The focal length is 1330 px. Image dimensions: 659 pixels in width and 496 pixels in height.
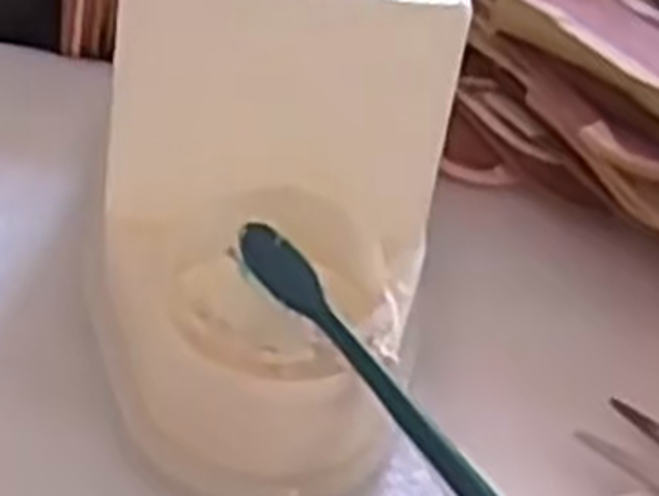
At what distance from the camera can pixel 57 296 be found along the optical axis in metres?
0.410

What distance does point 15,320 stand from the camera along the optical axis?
40.1 cm

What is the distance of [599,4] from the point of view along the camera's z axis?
1.630 feet

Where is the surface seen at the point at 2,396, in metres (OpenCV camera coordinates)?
(-0.094, 0.043, 0.378)

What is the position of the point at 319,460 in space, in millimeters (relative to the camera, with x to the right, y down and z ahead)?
(-3, 58, 359)

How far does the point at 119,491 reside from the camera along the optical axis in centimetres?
36.0

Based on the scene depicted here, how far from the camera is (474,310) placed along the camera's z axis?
0.466m

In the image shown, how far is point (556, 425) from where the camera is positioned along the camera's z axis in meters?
0.398

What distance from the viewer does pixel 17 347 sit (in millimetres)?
393

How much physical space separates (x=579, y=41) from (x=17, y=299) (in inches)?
8.34

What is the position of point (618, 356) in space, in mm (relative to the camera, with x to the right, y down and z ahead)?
(98, 37, 453)

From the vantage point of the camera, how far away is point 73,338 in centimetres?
39.6

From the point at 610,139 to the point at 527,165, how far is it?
0.073 meters

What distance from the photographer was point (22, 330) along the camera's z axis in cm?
39.8

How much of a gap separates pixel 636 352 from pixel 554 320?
0.030 meters

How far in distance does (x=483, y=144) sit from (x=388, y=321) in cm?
16.6
